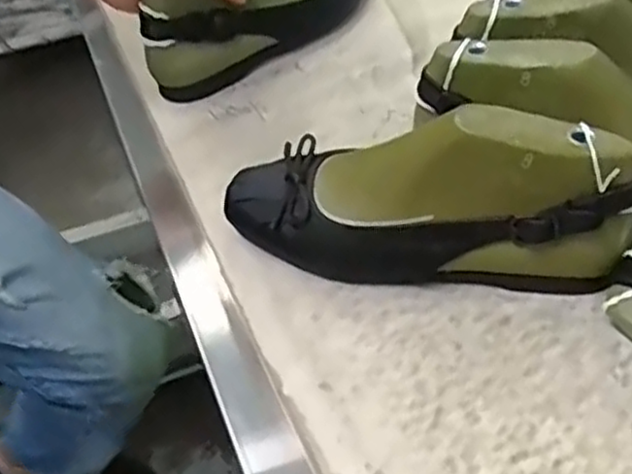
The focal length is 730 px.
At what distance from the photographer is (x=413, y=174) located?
0.426 metres

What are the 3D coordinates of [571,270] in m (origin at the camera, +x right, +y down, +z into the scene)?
(0.150, 0.020, 0.432)

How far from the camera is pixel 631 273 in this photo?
41.2cm

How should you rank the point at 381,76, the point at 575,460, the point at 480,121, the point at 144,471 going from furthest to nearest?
the point at 144,471
the point at 381,76
the point at 480,121
the point at 575,460

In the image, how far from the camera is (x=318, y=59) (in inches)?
25.83

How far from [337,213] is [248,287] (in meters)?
0.078

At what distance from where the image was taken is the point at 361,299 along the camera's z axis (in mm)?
454

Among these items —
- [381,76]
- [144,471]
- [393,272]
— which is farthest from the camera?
[144,471]

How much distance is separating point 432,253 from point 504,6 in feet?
0.641

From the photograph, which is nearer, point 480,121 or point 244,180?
point 480,121

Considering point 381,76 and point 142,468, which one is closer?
point 381,76

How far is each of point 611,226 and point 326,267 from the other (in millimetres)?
169

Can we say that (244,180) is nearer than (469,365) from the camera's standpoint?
No

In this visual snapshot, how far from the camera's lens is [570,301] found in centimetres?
44.5

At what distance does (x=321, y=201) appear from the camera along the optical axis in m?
0.463

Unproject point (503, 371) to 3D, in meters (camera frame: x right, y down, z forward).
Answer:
(0.106, 0.076, 0.414)

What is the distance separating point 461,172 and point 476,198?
0.062 ft

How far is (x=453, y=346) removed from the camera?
426mm

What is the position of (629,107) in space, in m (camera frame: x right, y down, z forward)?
(0.195, -0.081, 0.456)

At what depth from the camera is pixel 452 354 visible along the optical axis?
42.4cm

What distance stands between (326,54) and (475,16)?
0.173 m

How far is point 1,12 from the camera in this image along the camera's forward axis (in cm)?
205.8

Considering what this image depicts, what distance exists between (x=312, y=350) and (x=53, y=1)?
192.4cm
